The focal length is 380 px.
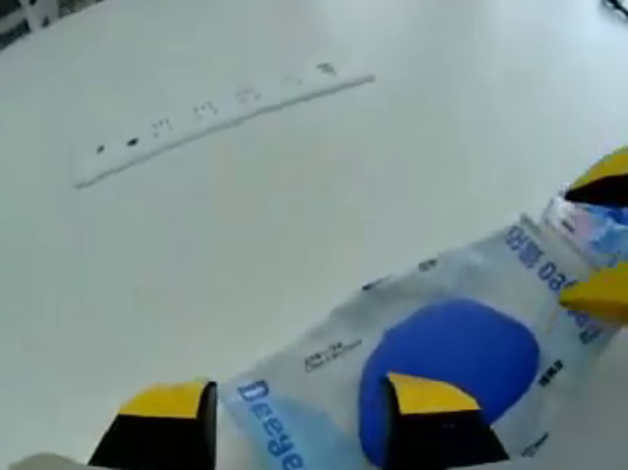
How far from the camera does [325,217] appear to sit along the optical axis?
0.249 meters

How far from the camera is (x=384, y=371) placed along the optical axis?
17.7 cm

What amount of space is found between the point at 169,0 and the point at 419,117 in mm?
506

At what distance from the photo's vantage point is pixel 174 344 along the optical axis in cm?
20.1

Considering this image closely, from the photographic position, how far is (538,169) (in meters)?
0.268

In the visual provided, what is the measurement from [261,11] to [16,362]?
1.640 feet

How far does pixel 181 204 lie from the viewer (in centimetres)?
26.0

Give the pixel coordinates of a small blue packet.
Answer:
(621, 226)

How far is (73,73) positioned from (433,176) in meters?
0.470

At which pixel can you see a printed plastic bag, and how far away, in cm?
[435,362], 17.8 cm

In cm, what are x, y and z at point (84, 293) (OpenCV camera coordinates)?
(-15.5, 4.1, 22.0)

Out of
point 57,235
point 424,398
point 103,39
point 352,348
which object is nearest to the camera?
point 424,398

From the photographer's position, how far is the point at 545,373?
17.1 cm

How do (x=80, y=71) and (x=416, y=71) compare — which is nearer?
(x=416, y=71)

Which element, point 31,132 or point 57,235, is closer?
point 57,235

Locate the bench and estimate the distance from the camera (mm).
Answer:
(213, 227), 247 mm

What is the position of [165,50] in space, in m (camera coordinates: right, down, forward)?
(-0.183, -0.231, 0.405)

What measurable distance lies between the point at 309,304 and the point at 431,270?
0.237 feet

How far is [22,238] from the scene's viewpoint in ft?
0.813

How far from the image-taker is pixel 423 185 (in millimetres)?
262
